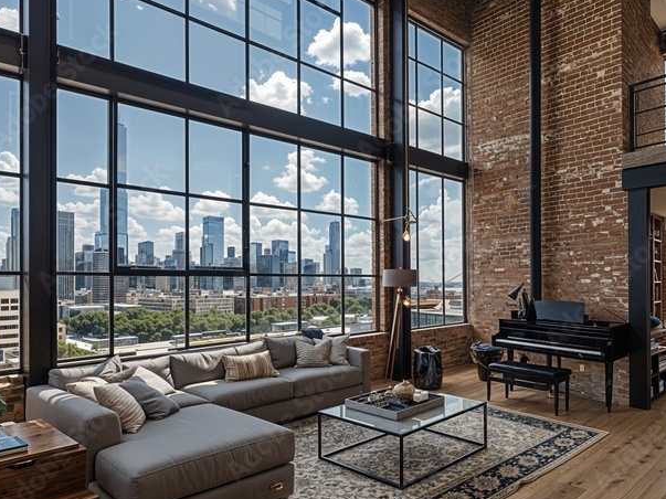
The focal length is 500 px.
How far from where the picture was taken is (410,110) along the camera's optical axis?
25.3 feet

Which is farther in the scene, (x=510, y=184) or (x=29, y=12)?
(x=510, y=184)

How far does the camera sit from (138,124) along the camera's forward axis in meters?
5.11

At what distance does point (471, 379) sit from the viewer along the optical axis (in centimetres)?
709

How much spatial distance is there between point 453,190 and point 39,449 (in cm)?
696

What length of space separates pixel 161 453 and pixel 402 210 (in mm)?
4916

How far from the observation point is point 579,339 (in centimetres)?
581

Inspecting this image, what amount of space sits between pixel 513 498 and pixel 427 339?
419 centimetres

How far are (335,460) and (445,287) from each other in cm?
459

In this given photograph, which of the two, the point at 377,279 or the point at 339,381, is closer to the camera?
the point at 339,381

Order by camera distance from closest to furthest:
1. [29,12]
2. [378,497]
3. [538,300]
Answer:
1. [378,497]
2. [29,12]
3. [538,300]

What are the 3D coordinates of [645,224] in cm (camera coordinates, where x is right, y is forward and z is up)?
(371, 586, 29)

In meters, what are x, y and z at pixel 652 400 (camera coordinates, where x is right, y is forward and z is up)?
(3.86, 5.88, -1.83)

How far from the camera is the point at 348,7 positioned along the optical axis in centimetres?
720

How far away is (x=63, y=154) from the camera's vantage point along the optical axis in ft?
15.1

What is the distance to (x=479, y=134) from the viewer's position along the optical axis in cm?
822

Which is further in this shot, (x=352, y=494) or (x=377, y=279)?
(x=377, y=279)

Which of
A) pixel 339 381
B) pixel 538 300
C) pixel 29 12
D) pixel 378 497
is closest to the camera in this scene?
pixel 378 497

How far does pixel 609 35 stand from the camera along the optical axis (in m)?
6.49

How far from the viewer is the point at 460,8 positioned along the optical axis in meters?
8.37

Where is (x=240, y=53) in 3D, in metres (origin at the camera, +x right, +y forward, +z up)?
(-1.07, 5.95, 2.26)

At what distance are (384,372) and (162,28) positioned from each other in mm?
5014

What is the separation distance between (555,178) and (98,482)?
6471mm
